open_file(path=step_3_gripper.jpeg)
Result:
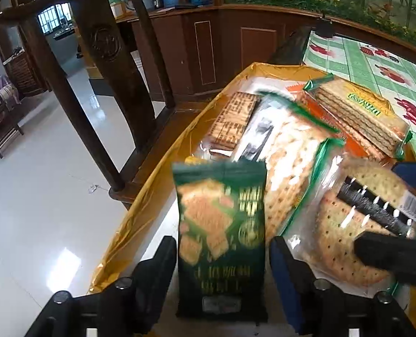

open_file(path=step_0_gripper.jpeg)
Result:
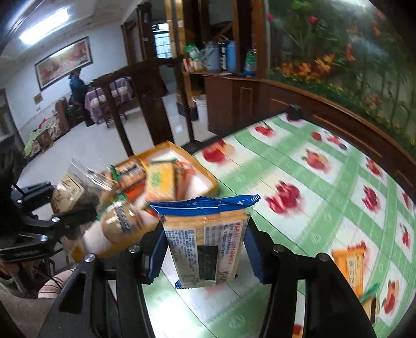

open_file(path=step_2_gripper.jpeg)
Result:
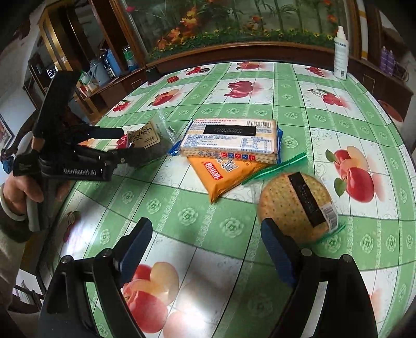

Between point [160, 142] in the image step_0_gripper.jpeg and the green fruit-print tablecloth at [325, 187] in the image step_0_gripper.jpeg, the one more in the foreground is the green fruit-print tablecloth at [325, 187] in the image step_0_gripper.jpeg.
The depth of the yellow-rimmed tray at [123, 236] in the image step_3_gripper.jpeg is 11.4 cm.
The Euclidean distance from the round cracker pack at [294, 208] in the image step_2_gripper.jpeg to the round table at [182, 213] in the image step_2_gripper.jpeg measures 11.3 cm.
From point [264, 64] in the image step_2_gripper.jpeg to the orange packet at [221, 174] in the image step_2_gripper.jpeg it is 44.5 cm.
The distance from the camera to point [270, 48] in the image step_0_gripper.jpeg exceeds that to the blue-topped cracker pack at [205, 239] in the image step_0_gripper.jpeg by 85.4 cm.
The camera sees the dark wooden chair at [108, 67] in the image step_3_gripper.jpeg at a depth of 44.4 cm.
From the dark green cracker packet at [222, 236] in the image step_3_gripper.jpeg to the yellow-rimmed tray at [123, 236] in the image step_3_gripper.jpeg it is 5.5 cm.
